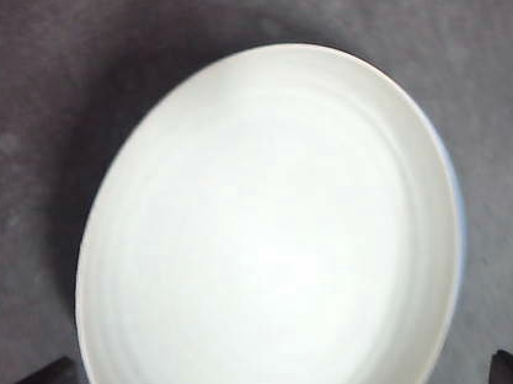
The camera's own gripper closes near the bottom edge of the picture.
**What advance is still needed to bring the fingertips level with the white plate at (x=272, y=248)?**
0.147 metres

**Please report the left/right offset of the white plate at (x=272, y=248) from the gripper.**
0.008 metres left

